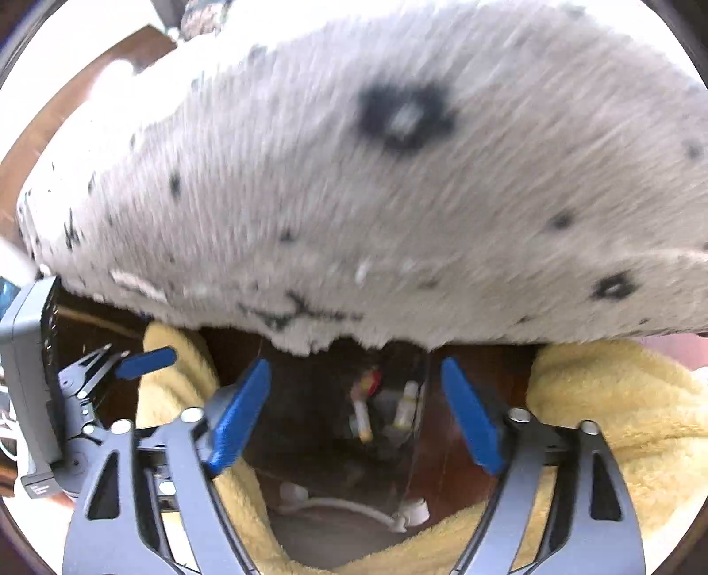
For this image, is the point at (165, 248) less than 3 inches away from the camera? no
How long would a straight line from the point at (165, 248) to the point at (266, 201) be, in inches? 3.7
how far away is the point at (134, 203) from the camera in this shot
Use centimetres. 11.3
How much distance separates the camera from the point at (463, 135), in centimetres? 6.1
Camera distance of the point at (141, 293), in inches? 9.1
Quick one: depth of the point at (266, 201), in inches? 3.7
